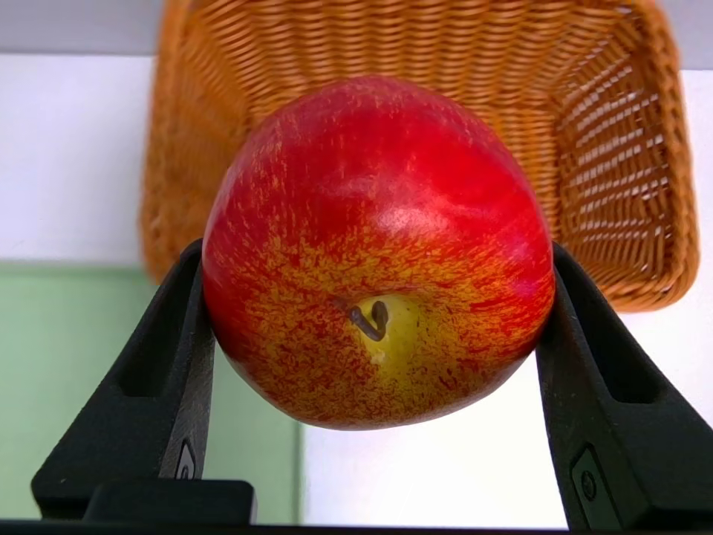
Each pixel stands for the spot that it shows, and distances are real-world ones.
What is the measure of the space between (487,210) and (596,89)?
287 millimetres

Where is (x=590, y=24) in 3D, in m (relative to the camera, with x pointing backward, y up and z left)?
(-0.292, 0.143, -0.137)

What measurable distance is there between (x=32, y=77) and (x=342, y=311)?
1.262 feet

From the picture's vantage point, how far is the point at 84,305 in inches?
12.40

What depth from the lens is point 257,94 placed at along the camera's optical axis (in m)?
0.34

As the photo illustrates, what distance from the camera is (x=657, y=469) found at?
6.7 centimetres

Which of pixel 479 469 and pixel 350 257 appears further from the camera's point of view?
pixel 479 469

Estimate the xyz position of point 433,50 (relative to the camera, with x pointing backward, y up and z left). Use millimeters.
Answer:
(-313, 139, -49)

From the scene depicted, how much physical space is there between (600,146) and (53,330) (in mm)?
378

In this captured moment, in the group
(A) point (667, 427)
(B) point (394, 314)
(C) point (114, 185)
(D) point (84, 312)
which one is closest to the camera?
(A) point (667, 427)

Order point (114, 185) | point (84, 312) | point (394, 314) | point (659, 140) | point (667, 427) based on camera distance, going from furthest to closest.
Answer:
point (114, 185) > point (84, 312) > point (659, 140) > point (394, 314) > point (667, 427)

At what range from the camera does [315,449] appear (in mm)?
312

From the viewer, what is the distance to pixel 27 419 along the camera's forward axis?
0.977 ft

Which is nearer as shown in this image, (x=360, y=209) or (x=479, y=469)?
(x=360, y=209)

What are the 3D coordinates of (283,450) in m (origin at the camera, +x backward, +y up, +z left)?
(-0.308, -0.119, 0.048)

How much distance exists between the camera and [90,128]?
0.34 meters

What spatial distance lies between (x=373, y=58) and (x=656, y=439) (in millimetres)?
299

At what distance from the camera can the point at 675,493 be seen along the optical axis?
0.06 meters

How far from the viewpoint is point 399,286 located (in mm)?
84

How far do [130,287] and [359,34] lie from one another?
22.5 centimetres

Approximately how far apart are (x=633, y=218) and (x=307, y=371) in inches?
10.33

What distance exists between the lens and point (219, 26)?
0.951 ft

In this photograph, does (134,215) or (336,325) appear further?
(134,215)
